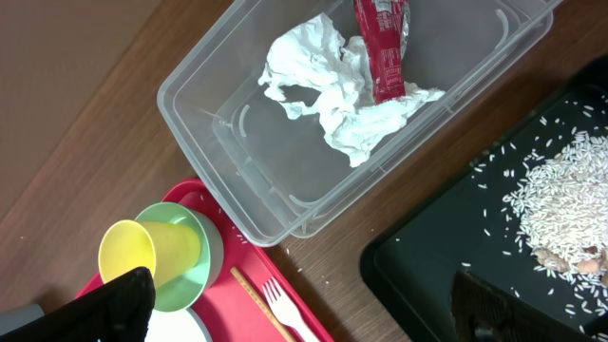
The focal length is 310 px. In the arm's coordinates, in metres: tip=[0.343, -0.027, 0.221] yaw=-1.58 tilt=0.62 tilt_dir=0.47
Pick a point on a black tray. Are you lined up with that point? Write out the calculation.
Black tray: pixel (438, 238)
Where the gripper would land if lowered vertically: (373, 229)
Gap right in the image ≈ 0.060 m
Gap up in the image ≈ -0.006 m
Image right, in the arm's axes = (cos(yaw), sin(yaw)) = (cos(-1.58), sin(-1.58)) = (-0.009, -1.000)
Image up, in the arm's axes = (-sin(yaw), cos(yaw)) = (1.000, -0.009)
Move = gap right × image right + gap up × image up = 0.060 × (-0.009, -1.000) + (-0.006) × (1.000, -0.009) = (-0.007, -0.060) m
New position = tip + move = (0.343, -0.027) + (-0.007, -0.060) = (0.336, -0.087) m
Length of the move = √((-0.007)² + (-0.060)²) = 0.060 m
Lined up (within 0.02 m)? 0.060 ≥ 0.02, so no
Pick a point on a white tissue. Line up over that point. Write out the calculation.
White tissue: pixel (305, 63)
Where the gripper would land if lowered vertically: (373, 229)
Gap right in the image ≈ -0.052 m
Gap up in the image ≈ 0.156 m
Image right, in the arm's axes = (cos(yaw), sin(yaw)) = (cos(-1.58), sin(-1.58)) = (-0.009, -1.000)
Image up, in the arm's axes = (-sin(yaw), cos(yaw)) = (1.000, -0.009)
Move = gap right × image right + gap up × image up = -0.052 × (-0.009, -1.000) + 0.156 × (1.000, -0.009) = (0.156, 0.051) m
New position = tip + move = (0.343, -0.027) + (0.156, 0.051) = (0.499, 0.024) m
Length of the move = √(0.156² + 0.051²) = 0.164 m
Lined up already (within 0.02 m)? 0.164 ≥ 0.02, so no
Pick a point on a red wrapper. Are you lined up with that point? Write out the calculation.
Red wrapper: pixel (378, 13)
Where the gripper would land if lowered vertically: (373, 229)
Gap right in the image ≈ 0.013 m
Gap up in the image ≈ 0.209 m
Image right, in the arm's axes = (cos(yaw), sin(yaw)) = (cos(-1.58), sin(-1.58)) = (-0.009, -1.000)
Image up, in the arm's axes = (-sin(yaw), cos(yaw)) = (1.000, -0.009)
Move = gap right × image right + gap up × image up = 0.013 × (-0.009, -1.000) + 0.209 × (1.000, -0.009) = (0.209, -0.015) m
New position = tip + move = (0.343, -0.027) + (0.209, -0.015) = (0.552, -0.042) m
Length of the move = √(0.209² + (-0.015)²) = 0.210 m
Lined up (within 0.02 m)? 0.210 ≥ 0.02, so no
